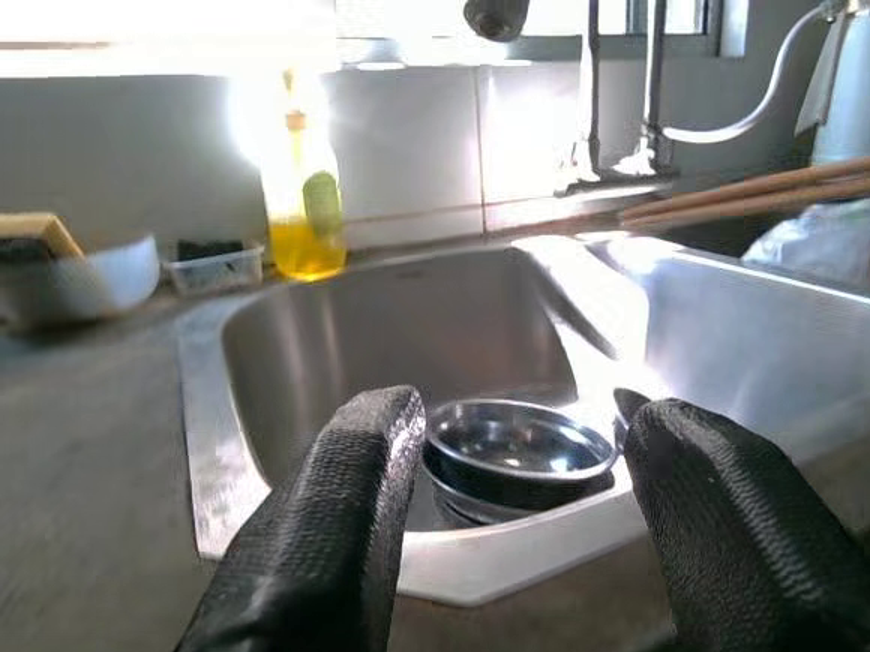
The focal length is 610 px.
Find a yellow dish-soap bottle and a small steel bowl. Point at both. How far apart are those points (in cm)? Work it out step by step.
Yellow dish-soap bottle: pixel (302, 179), depth ≈ 56.8 cm
Small steel bowl: pixel (507, 453), depth ≈ 54.8 cm
Offset across the image ≈ 31.7 cm
Depth offset = 56.8 − 54.8 = 2.0 cm
Straight-line distance = √(offset across the image² + depth offset²) = √(31.7² + 2.0²) = 31.8 cm
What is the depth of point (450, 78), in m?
0.670
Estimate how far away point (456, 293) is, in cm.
67.8
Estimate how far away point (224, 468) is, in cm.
27.1
